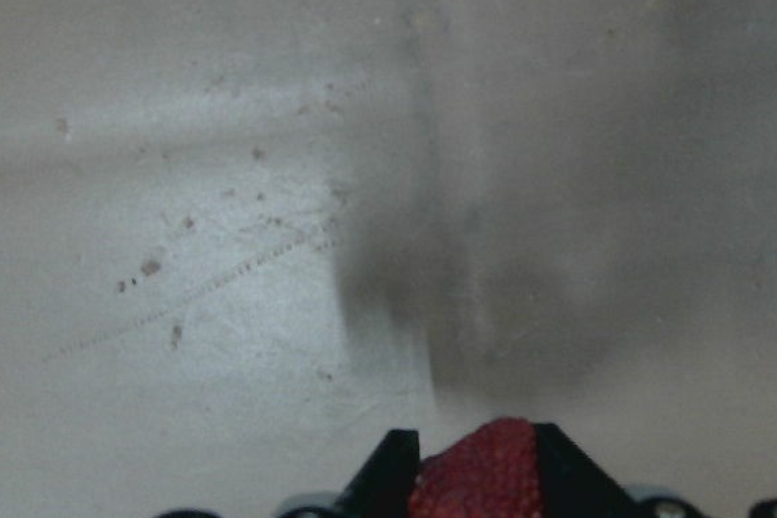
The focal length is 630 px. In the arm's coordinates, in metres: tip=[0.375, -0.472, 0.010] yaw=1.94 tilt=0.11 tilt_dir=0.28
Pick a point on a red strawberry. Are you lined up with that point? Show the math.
Red strawberry: at (476, 496)
Going straight down, the gripper lands at: (468, 443)
Error right in the image ≈ -0.001 m
Error up in the image ≈ 0.017 m, after correcting for the viewing angle (in raw pixels, the point is below the landing spot)
Image right, in the arm's axes = (cos(yaw), sin(yaw)) = (cos(1.94), sin(1.94)) = (-0.361, 0.933)
Image up, in the arm's axes = (-sin(yaw), cos(yaw)) = (-0.933, -0.361)
Move = error right × image right + error up × image up = -0.001 × (-0.361, 0.933) + 0.017 × (-0.933, -0.361) = (-0.016, -0.007) m
Goal = tip + move = (0.375, -0.472) + (-0.016, -0.007) = (0.359, -0.479) m
Distance to move = √((-0.016)² + (-0.007)²) = 0.017 m
Lined up (within 0.02 m)? 0.017 < 0.02, so yes
